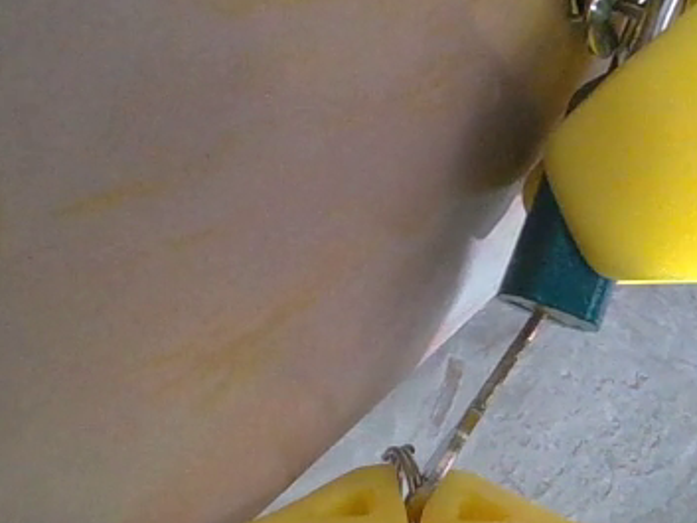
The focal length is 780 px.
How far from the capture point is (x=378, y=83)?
6.0 cm

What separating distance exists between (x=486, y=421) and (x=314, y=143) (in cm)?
18.8

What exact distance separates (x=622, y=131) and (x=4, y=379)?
0.05 metres

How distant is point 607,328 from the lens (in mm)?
284

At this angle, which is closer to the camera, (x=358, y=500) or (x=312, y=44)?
(x=312, y=44)

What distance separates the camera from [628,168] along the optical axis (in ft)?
0.22

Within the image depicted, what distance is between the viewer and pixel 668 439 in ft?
0.90

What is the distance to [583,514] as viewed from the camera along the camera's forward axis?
23.7cm

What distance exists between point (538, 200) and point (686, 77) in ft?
0.07

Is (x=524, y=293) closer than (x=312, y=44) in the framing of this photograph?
No

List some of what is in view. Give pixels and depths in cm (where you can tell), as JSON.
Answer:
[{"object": "small blue padlock", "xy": [565, 281], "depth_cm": 7.5}, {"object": "thin key", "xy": [484, 393]}]

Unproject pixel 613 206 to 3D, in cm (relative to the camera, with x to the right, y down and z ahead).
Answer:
(2.3, -0.5, 6.7)

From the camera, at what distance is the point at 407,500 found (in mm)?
84

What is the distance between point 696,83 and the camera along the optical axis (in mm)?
60

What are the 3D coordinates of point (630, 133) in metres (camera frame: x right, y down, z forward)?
(0.024, -0.011, 0.065)

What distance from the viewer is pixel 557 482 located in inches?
9.31

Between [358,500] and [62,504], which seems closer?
[62,504]
